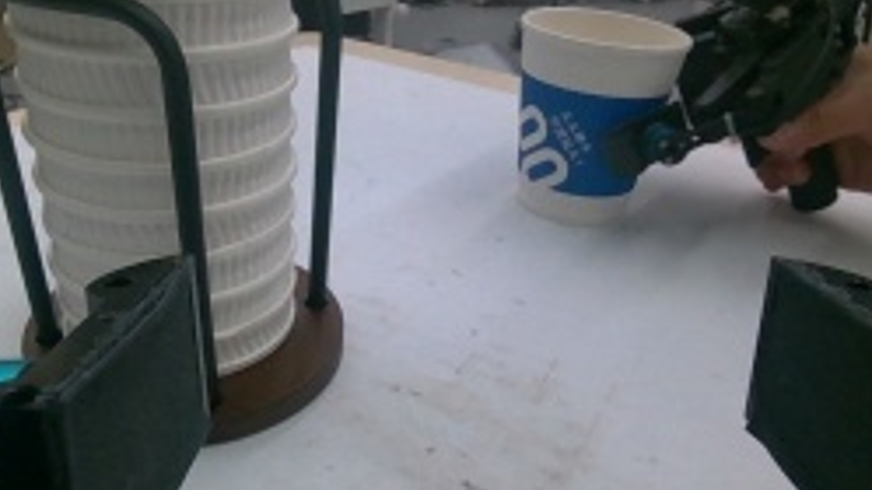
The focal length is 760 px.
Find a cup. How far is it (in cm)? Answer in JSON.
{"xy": [604, 57], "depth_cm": 33.7}
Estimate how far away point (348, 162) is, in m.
0.427
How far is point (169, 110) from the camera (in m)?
0.179
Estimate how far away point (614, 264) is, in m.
0.351
